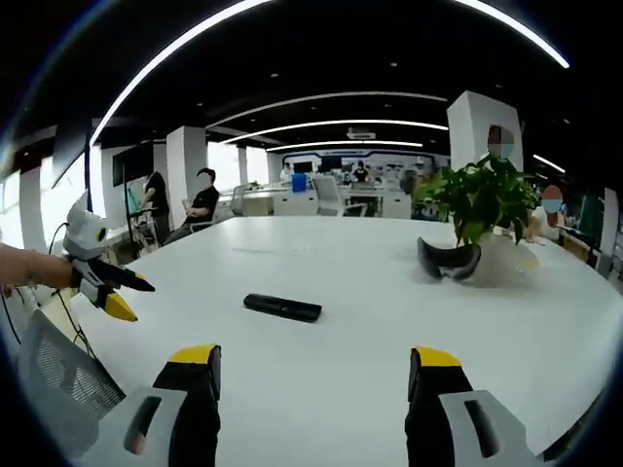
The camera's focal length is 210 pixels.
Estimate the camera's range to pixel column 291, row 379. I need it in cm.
21.9 cm.

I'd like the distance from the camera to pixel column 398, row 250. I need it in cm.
61.6 cm.

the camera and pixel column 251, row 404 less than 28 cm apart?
Yes.

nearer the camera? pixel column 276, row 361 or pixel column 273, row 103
Pixel column 276, row 361.

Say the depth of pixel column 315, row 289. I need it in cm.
42.9 cm.

